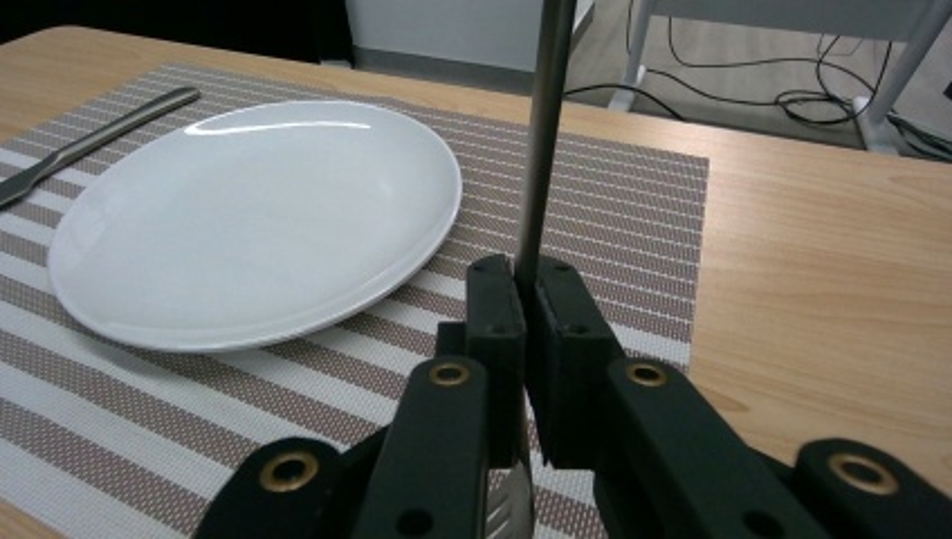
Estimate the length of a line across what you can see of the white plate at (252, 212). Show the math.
Physical size ≈ 19.4 cm
Edge pixels: (50, 278), (459, 175)
Size in pixels = √((459 - 50)² + (278 - 175)²) = 422 px
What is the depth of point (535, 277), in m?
0.096
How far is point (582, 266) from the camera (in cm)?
23.8
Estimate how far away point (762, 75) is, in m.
1.769
